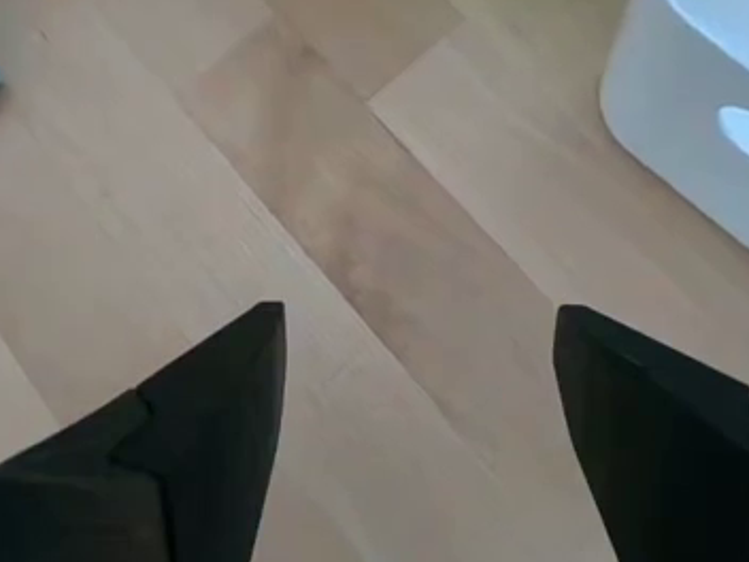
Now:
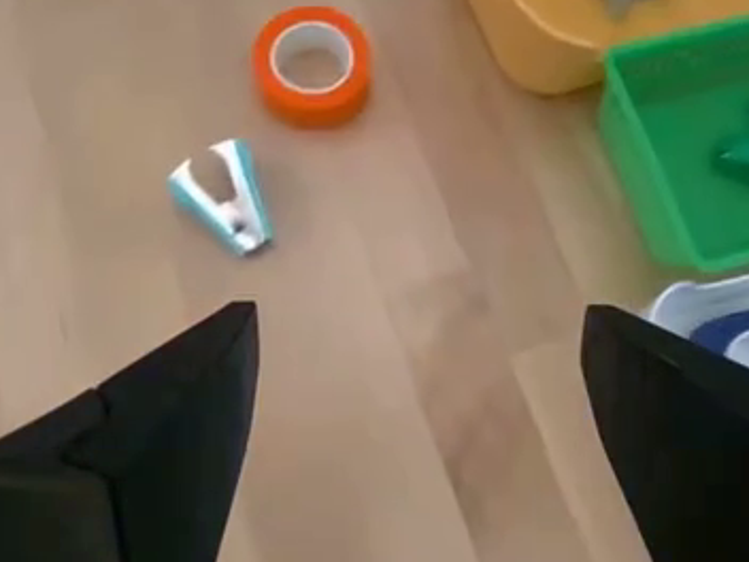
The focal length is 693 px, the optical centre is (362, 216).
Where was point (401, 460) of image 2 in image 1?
[266, 293]
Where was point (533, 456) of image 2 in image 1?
[443, 218]
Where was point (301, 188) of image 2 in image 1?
[21, 5]
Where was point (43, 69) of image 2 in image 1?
out of view
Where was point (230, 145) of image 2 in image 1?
out of view
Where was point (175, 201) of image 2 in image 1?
out of view
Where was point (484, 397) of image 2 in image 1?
[351, 168]
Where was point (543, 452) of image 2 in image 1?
[456, 207]
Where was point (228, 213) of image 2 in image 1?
out of view
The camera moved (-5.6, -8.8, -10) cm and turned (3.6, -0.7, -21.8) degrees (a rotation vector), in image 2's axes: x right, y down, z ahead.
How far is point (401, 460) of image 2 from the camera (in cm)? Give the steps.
Match in image 1: (266, 293)
Lens distortion: small
Corrected for the turn = (266, 293) rotated by (-3.6, 0.7, 21.8) degrees = (244, 296)
Disparity in y = 296 - 460 = -164 px
Pixels from centre = 296 - 216 = 80 px
Depth = (focal length * move down - pixels from centre * move ahead) / disparity = (693 * (-8.8) - 80 * (-10)) / (-164) = (-6098.4 - (-800)) / (-164) = -5298.4 / (-164) = 32.3 cm
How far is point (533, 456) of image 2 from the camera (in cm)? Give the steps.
Match in image 1: (443, 218)
Lens distortion: small
Corrected for the turn = (443, 218) rotated by (-3.6, 0.7, 21.8) degrees = (437, 292)
Disparity in y = 292 - 456 = -164 px
Pixels from centre = 292 - 216 = 76 px
Depth = (focal length * move down - pixels from centre * move ahead) / disparity = (693 * (-8.8) - 76 * (-10)) / (-164) = (-6098.4 - (-760)) / (-164) = -5338.4 / (-164) = 32.6 cm
